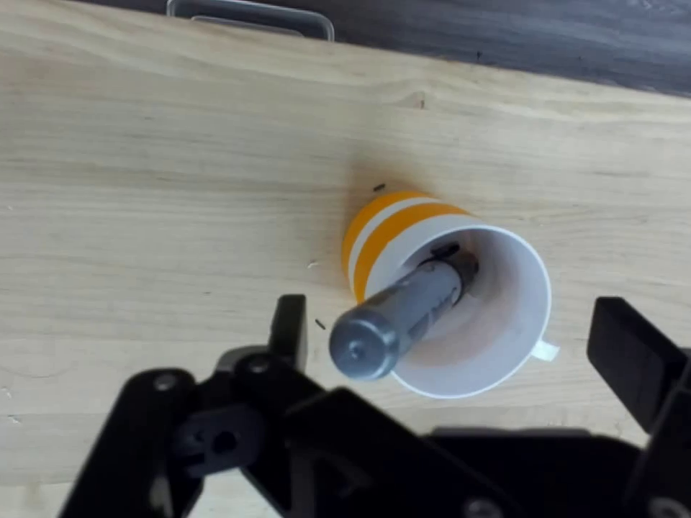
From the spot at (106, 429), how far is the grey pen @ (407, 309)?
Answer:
9.1 centimetres
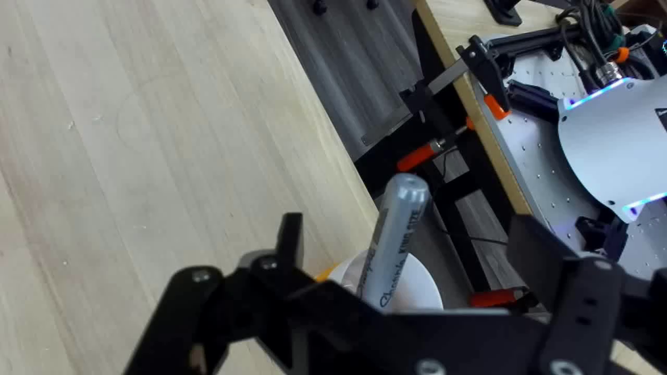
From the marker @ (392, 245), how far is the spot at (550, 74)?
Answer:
55.4 centimetres
